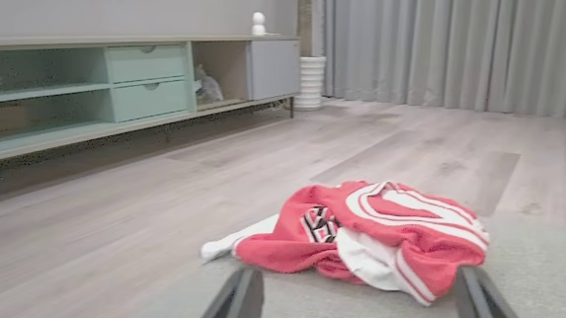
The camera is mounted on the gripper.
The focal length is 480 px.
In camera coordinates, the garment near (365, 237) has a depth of 0.36 m.
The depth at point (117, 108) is 2.09 m.
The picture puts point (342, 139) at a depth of 2.62 m.
